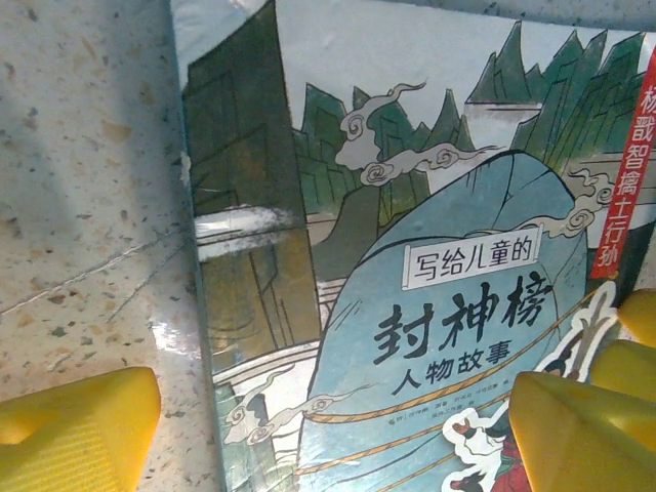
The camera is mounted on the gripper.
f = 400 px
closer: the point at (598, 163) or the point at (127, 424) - the point at (127, 424)
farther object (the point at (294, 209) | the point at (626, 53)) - the point at (626, 53)
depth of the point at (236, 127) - 8.5 cm
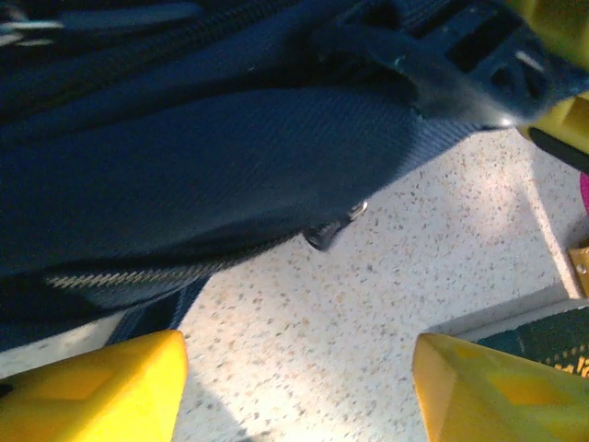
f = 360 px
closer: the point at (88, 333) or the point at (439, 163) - the point at (88, 333)
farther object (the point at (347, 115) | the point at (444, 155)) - the point at (444, 155)
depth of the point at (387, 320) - 21.3 cm
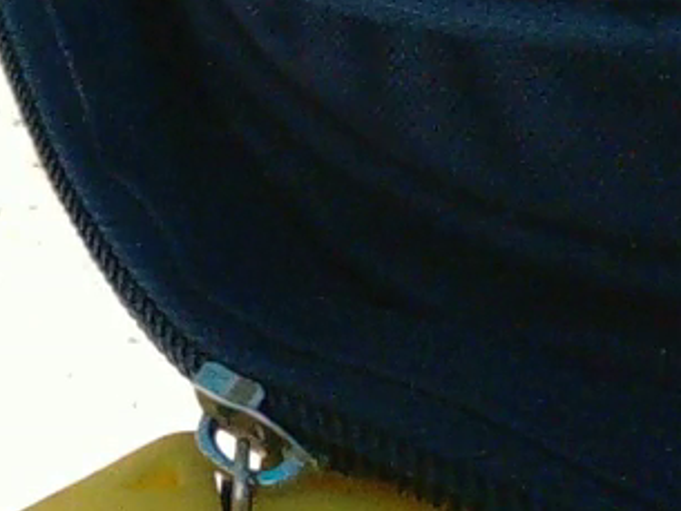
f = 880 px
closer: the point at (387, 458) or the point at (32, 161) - the point at (387, 458)
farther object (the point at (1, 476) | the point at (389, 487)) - the point at (1, 476)
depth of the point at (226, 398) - 8.9 cm
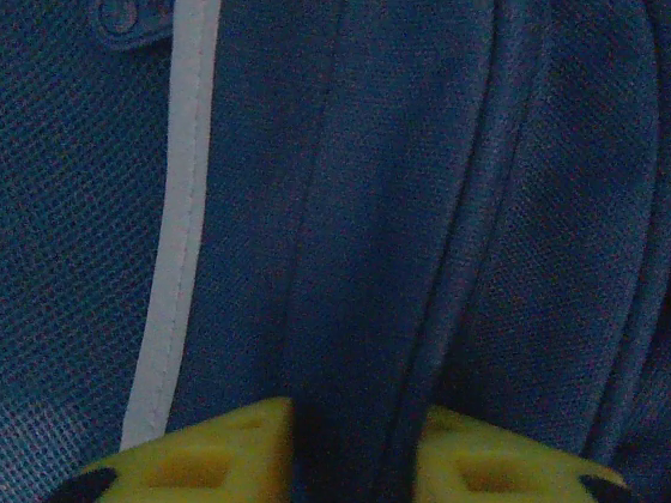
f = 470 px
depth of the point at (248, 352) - 9.1 cm
